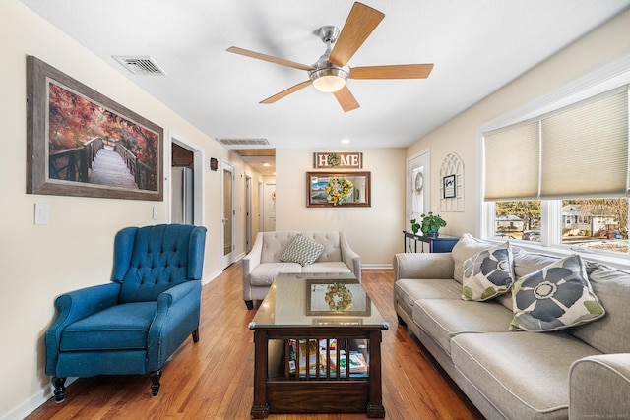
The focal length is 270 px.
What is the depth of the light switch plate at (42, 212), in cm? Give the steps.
Edges: (41, 203), (41, 225)
Actual size ~ 13.3 cm
Size in pixels = 225 - 203 = 22 px
Distance from the camera = focal length * actual size / size in pixels = 270 * 13.3 / 22 = 163.2 cm
